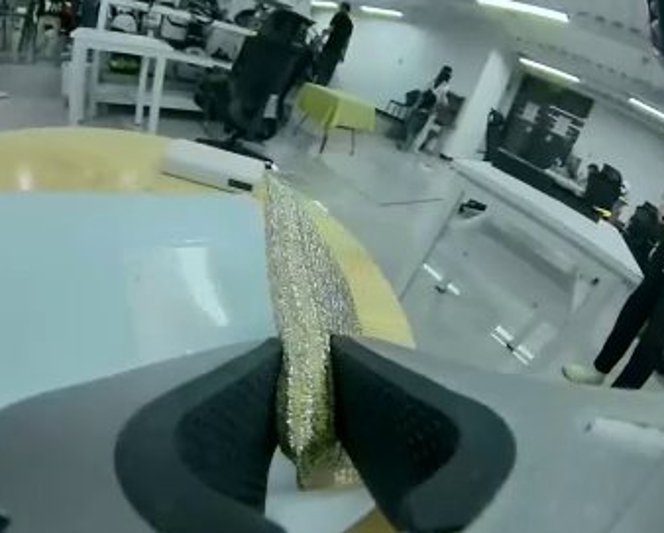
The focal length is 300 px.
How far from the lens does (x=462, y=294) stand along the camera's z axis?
6.203 ft

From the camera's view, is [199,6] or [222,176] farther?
[199,6]

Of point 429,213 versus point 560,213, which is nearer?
point 560,213

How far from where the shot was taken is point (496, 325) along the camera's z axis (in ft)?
5.649

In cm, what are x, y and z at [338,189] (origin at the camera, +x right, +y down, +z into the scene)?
(6.7, -69.7, 266.4)

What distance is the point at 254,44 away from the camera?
1.430 meters

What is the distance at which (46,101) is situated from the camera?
1.890 metres

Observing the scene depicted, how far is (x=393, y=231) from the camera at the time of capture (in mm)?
2384

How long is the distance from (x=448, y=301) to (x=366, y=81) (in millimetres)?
6363

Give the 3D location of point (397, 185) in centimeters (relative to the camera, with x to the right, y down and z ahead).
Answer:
(76.7, -90.2, 328.8)

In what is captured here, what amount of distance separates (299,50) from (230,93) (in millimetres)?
533

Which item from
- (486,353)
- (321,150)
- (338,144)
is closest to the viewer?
(486,353)

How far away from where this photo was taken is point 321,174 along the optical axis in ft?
9.237

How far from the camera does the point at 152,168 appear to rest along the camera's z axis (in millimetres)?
344

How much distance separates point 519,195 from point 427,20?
6416mm

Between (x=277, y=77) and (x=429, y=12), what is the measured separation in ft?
18.153

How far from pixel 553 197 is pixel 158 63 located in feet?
7.299

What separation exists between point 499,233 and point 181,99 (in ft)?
10.079

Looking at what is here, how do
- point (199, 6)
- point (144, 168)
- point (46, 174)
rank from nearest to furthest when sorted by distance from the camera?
point (46, 174) < point (144, 168) < point (199, 6)

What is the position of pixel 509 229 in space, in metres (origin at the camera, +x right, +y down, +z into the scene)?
(0.741, -0.127, 1.146)

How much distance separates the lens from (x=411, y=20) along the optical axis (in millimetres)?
4878

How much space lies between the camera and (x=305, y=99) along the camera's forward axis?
318.5cm

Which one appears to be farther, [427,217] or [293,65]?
[427,217]
